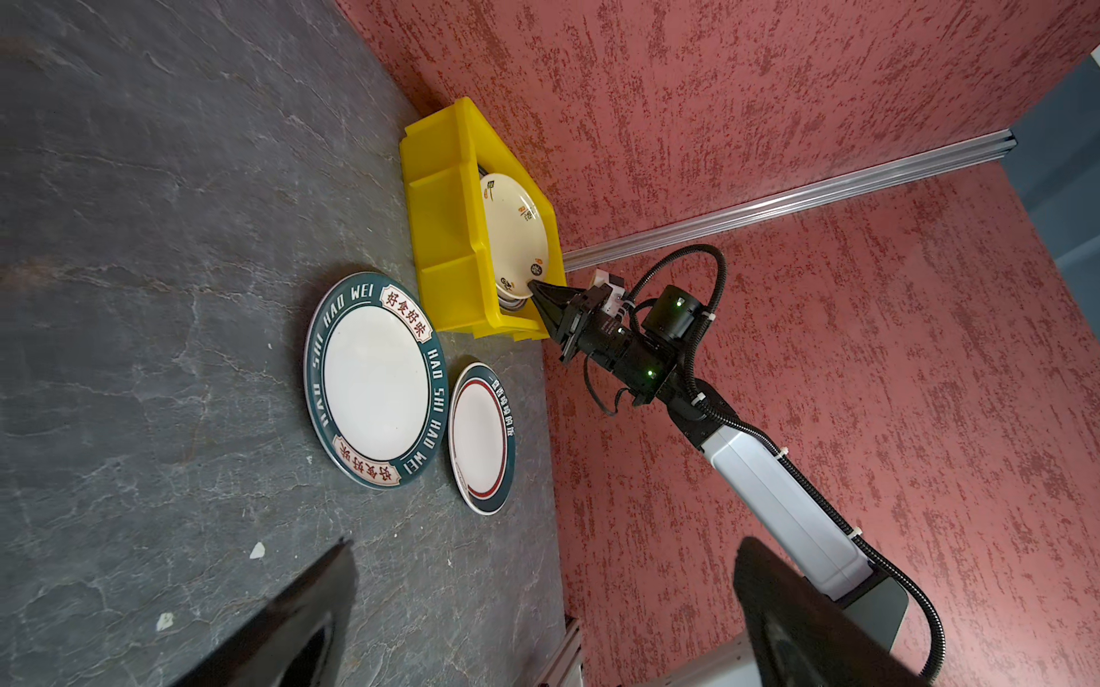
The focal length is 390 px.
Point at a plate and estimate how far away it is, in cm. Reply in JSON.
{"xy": [376, 366], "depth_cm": 35.7}
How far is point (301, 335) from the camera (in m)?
0.292
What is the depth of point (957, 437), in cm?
65.7
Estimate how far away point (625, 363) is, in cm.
46.5
